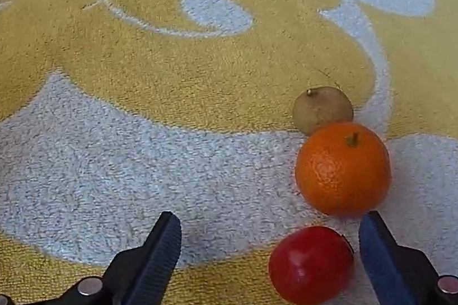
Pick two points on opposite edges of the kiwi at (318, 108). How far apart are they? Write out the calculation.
Actual size ≈ 2.8 cm
Endpoints: (293, 117), (348, 98)
Size in the image = √((348 - 293)² + (117 - 98)²) = 58 px
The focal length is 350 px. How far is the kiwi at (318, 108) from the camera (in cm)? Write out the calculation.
Depth = focal length × actual size / size in the image = 350 × 2.8 / 58 = 16.9 cm
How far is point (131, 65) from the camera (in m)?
0.187
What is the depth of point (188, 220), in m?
0.135
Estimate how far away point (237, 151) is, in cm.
16.0
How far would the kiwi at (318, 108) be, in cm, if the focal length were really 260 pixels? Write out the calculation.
Depth = focal length × actual size / size in the image = 260 × 2.8 / 58 = 12.6 cm
